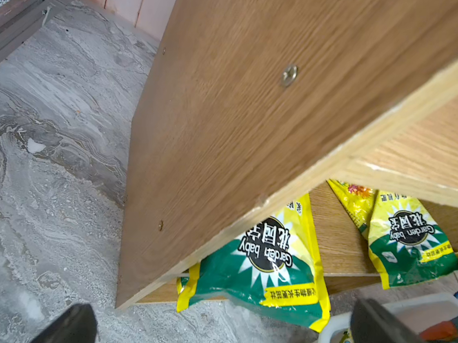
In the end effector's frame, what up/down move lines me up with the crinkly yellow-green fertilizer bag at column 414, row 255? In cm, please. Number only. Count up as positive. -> -11.2
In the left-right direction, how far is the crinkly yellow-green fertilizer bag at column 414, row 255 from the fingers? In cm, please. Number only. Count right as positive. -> 18.4
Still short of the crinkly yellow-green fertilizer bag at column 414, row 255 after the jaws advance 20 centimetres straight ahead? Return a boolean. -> false
